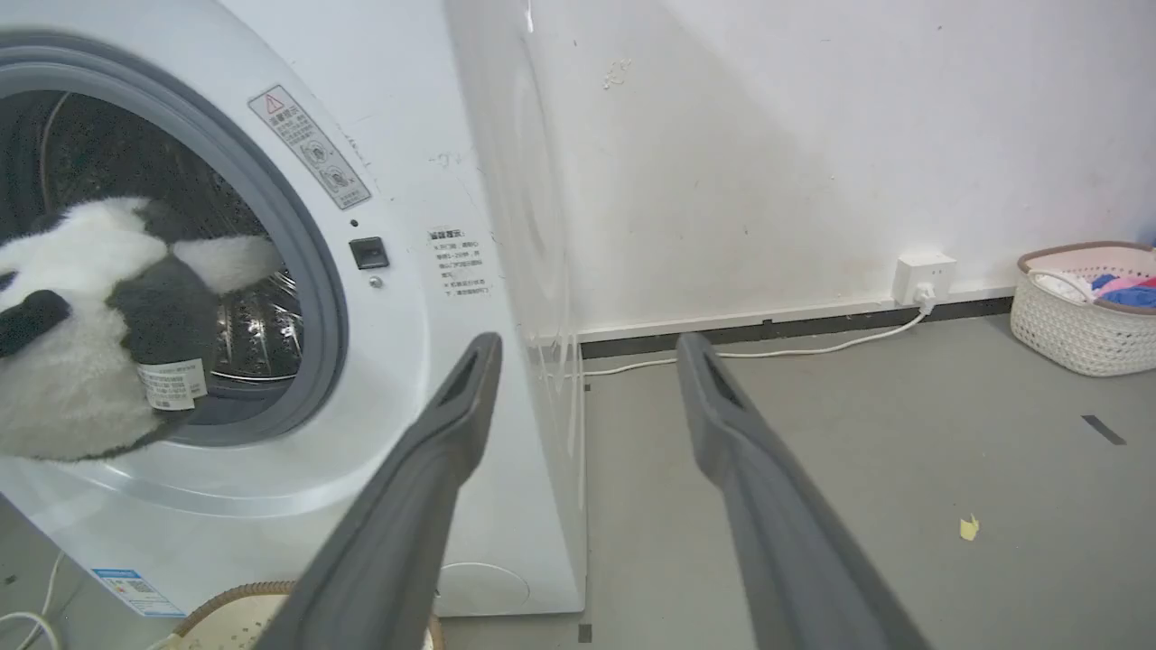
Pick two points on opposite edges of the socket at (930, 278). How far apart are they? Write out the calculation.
Physical size ≈ 11.9 cm
Opposite edges: (894, 281), (953, 277)
Size in pixels = √((953 - 894)² + (281 - 277)²) = 59 px
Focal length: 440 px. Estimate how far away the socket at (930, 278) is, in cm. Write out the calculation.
Depth = focal length × physical size / size in pixels = 440 × 11.9 / 59 = 88.7 cm
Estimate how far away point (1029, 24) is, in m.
0.68
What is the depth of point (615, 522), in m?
0.66
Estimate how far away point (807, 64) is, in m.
0.71
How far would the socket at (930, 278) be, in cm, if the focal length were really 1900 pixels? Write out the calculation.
Depth = focal length × physical size / size in pixels = 1900 × 11.9 / 59 = 383.2 cm
